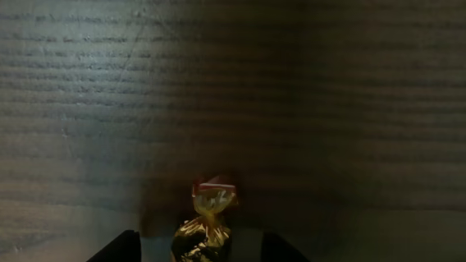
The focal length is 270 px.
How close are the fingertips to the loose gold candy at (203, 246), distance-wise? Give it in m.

0.007

